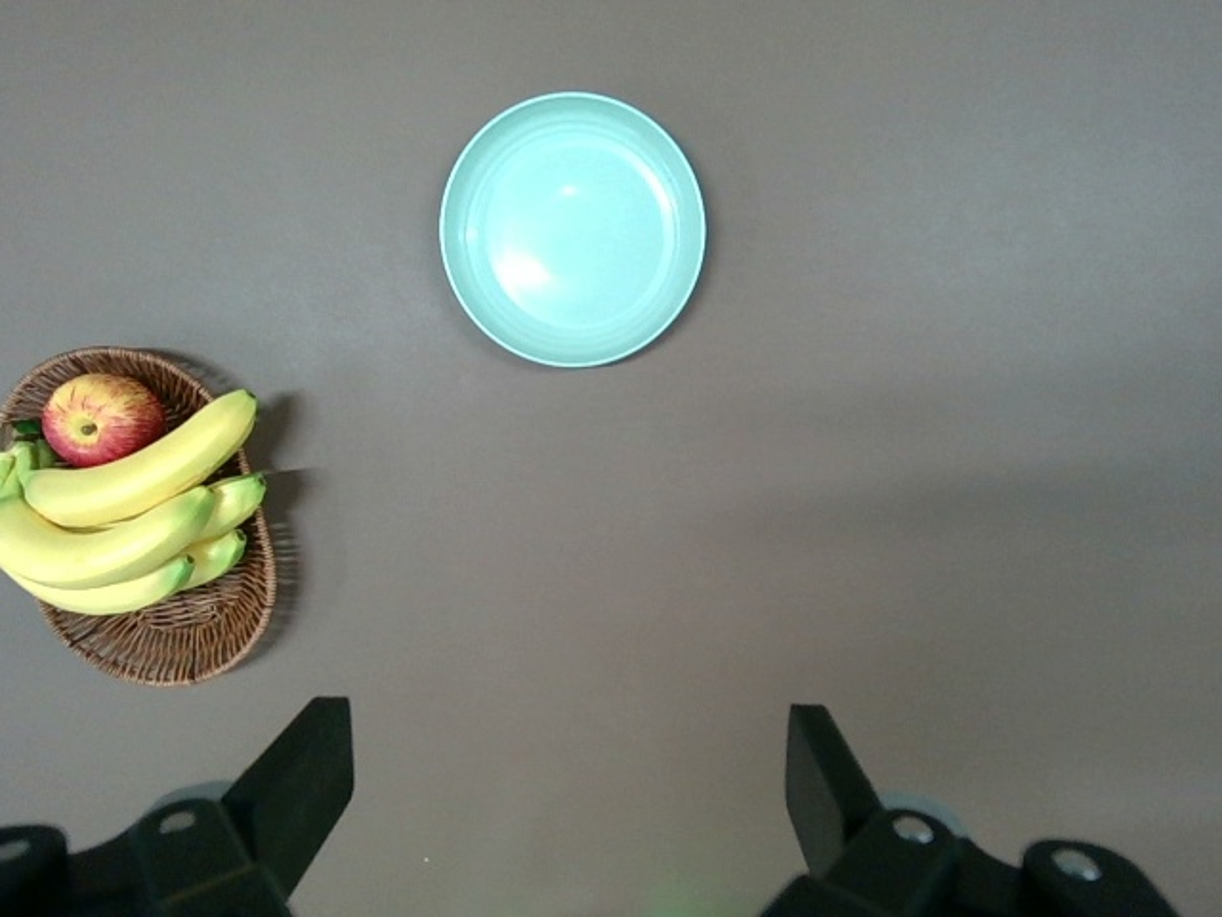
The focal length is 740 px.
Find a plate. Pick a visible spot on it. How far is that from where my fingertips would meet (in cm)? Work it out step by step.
Where the fingertips would meet: pixel (570, 746), depth: about 16.4 cm
Plate: pixel (569, 205), depth: about 56.5 cm
Ahead = object depth - fingertip depth = 56.5 - 16.4 = 40.1 cm
Right of the fingertips: about -2.6 cm
Down from the fingertips: about -26.2 cm
Distance = sqrt(ahead^2 + right^2 + down^2) = sqrt(40.1^2 + (-2.6)^2 + (-26.2)^2) = 48.0 cm
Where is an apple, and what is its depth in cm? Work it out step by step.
Position in the image: (100, 419)
Edges: (87, 373), (116, 460)
Size in the image = sqrt((116 - 87)^2 + (460 - 373)^2) = 92 px
Real size: about 6.7 cm
Depth = focal length * real size / size in the image = 740 * 6.7 / 92 = 53.9 cm
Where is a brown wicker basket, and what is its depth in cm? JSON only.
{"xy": [201, 631], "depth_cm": 62.3}
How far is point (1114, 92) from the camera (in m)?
0.554
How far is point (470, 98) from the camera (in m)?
0.559
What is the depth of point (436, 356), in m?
0.592
